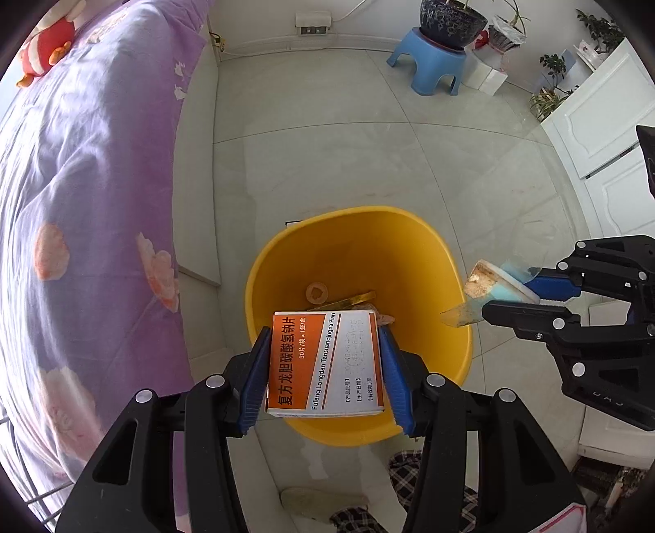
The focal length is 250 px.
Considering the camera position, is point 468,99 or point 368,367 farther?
point 468,99

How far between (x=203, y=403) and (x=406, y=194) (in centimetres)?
71.2

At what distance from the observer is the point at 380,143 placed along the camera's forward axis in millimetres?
699

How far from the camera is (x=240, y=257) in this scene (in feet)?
1.948

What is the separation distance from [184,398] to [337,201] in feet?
2.041

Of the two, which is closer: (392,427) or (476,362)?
(392,427)

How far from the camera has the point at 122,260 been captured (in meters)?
0.147

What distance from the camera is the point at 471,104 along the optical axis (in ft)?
2.679

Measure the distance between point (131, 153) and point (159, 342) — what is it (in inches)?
6.80

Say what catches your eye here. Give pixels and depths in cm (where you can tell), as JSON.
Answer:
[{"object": "blue stool", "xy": [430, 61]}, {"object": "purple floral cover", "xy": [82, 185]}, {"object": "yellow bin", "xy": [425, 246], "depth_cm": 26.0}, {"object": "orange-and-white medicine box", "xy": [325, 363], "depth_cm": 10.2}]

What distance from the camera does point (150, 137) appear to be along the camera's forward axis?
19.0 cm

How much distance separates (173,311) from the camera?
0.649 feet

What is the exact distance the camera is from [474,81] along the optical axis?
2.651ft

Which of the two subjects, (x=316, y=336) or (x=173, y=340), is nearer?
(x=316, y=336)

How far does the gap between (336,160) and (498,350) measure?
2.460 feet

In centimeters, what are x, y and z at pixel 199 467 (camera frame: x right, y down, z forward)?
(-3.0, 4.7, 4.0)

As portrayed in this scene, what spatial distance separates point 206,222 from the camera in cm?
53.5

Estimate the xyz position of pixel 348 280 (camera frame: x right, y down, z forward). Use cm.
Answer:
(3.7, 1.8, 42.2)
